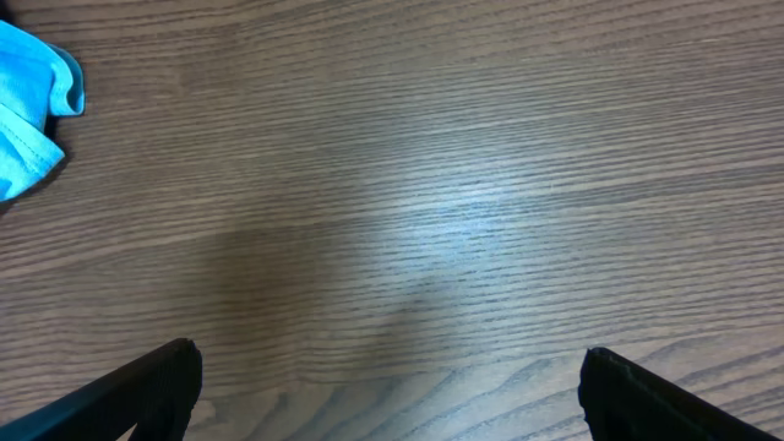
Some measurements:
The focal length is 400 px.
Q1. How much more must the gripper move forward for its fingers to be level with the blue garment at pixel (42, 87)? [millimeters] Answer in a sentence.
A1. Looking down the gripper's axis, the fingertips are behind the blue garment at pixel (42, 87) by 144 millimeters.

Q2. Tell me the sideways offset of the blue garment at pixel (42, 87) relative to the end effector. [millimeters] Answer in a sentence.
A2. The arm's lateral step to align the jaws with the blue garment at pixel (42, 87) is 183 millimeters to the left.

